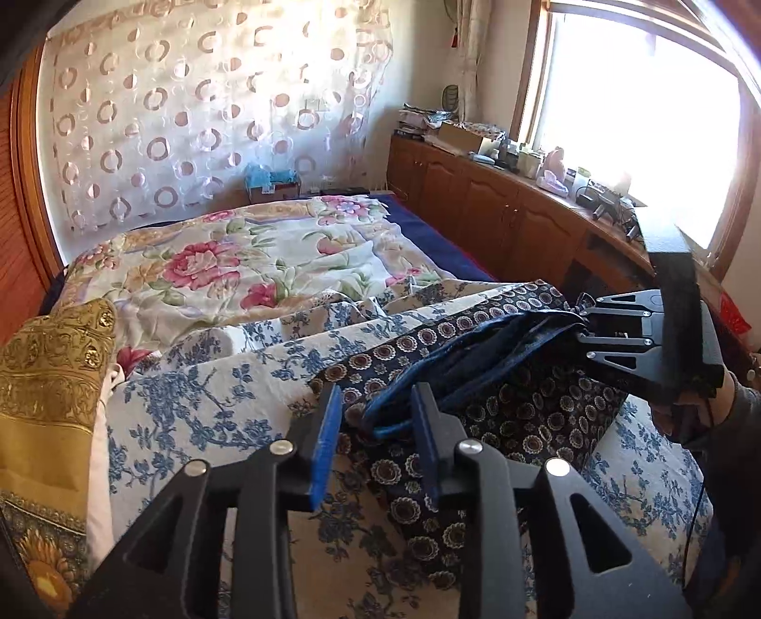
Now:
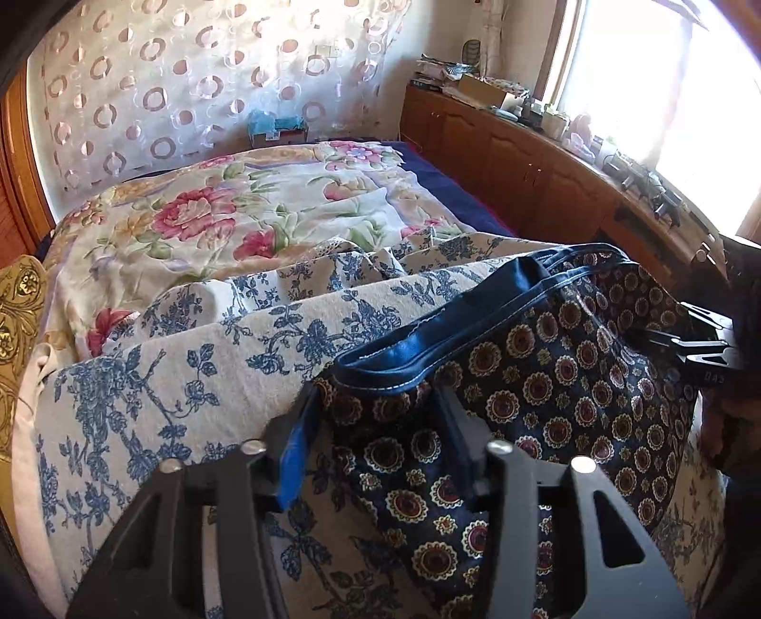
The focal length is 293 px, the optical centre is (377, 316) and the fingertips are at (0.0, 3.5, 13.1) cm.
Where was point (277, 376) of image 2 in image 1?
[290, 381]
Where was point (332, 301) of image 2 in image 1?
[323, 337]
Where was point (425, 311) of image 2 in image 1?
[381, 342]
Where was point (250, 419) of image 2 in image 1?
[274, 405]
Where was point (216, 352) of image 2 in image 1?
[251, 369]
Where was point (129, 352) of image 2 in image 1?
[189, 369]
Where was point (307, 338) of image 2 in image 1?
[308, 360]
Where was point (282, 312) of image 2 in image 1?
[291, 345]
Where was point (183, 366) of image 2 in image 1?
[229, 377]
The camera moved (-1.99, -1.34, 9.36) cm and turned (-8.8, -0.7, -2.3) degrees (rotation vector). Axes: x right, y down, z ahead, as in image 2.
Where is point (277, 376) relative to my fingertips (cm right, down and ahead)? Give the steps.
Match in image 1: (290, 381)
Lens distortion: small
With the camera's turn undone = (290, 381) rotated by (8.8, 0.7, 2.3) degrees = (294, 331)
Shift in y = 331 - 376 = -45 px
Pixels from centre = 331 - 316 = 15 px
Depth = (focal length · move down - pixels from centre · move ahead) / shift = (293 · (-1.34) - 15 · 9.36) / (-45) = (-392.62 - 140.4) / (-45) = -533.02 / (-45) = 11.8 cm
Right of the camera ≈ -4.3 cm
Down from the camera ≈ 2.6 cm
From the fingertips = (right, down, depth) - fingertips = (-4.3, 2.6, 11.8) - (0.0, 3.5, 13.1) = (-4.3, -0.9, -1.3) cm
Is that point where the fingertips would close? maybe
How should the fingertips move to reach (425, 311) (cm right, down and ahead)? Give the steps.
Match in image 1: (381, 342)
Lens distortion: small
With the camera's turn undone = (381, 342) rotated by (8.8, 0.7, 2.3) degrees = (384, 297)
Shift in x = 384 - 425 = -41 px
Pixels from centre = 384 - 377 = 7 px
Depth = (focal length · move right - pixels from centre · move ahead) / shift = (293 · (-1.99) - 7 · 9.36) / (-41) = (-583.07 - 65.52) / (-41) = -648.59 / (-41) = 15.8 cm
Right of the camera = (x - centre x) · depth / focal length = (425 - 377) · 15.8 / 293 = 2.6 cm
Down from the camera = (y - centre y) · depth / focal length = (311 - 316) · 15.8 / 293 = -0.3 cm
From the fingertips = (right, down, depth) - fingertips = (2.6, -0.3, 15.8) - (0.0, 3.5, 13.1) = (2.6, -3.8, 2.7) cm
Is that point where the fingertips would close? no
